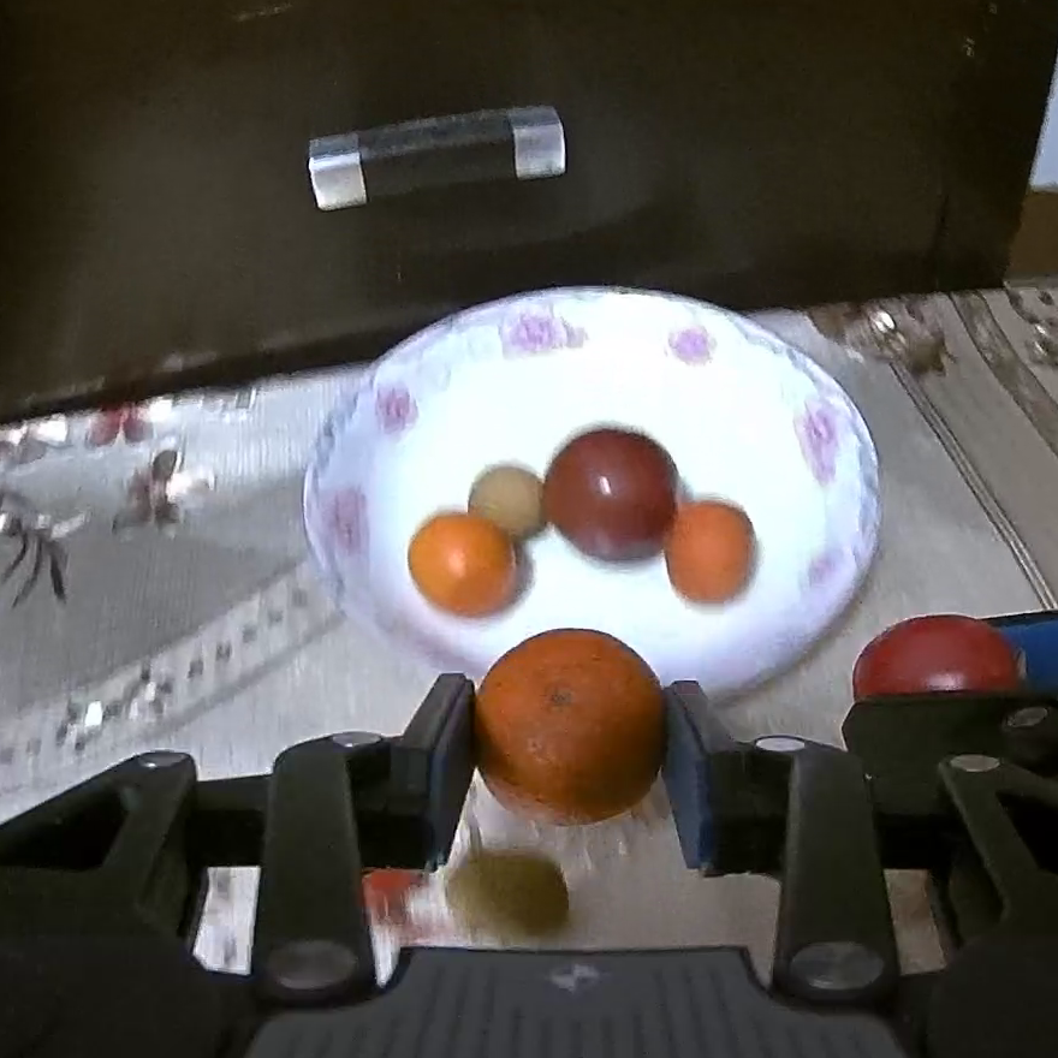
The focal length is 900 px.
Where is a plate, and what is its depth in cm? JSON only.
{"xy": [760, 429], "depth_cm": 31.1}
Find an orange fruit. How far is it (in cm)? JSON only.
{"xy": [574, 706], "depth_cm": 13.7}
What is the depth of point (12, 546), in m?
0.296
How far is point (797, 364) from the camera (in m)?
0.307
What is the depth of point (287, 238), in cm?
31.9
